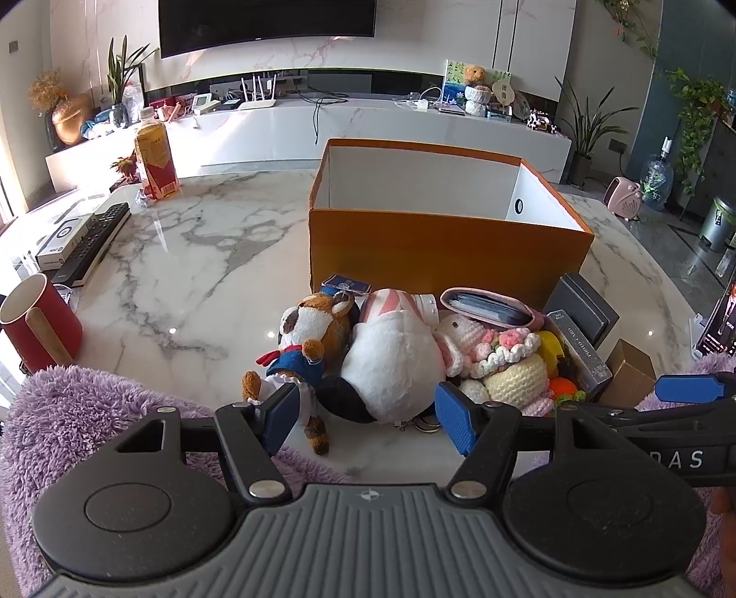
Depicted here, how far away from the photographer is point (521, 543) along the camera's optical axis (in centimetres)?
4.3

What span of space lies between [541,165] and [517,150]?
0.196 m

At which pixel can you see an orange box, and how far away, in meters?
(442, 244), 0.312 meters

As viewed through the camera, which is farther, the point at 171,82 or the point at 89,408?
the point at 171,82

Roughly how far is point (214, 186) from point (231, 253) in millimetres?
246

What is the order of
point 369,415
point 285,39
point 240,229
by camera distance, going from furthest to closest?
point 285,39 > point 240,229 > point 369,415

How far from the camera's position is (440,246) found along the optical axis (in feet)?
1.030

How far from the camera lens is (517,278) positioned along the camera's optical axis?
34.0cm

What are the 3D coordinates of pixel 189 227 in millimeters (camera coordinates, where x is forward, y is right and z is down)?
(476, -280, -126)

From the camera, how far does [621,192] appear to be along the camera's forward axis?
58.97 inches

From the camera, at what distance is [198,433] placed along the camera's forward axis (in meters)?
0.085

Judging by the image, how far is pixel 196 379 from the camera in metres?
0.290

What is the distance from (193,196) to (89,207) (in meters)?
1.722

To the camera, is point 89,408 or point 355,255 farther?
point 355,255

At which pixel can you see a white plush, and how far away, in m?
(391,359), 0.240 m

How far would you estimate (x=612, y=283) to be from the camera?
17.32 inches

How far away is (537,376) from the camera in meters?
0.235

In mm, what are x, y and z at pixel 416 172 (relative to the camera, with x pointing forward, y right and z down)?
(471, 71, -197)

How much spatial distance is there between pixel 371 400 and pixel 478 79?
193.0 cm
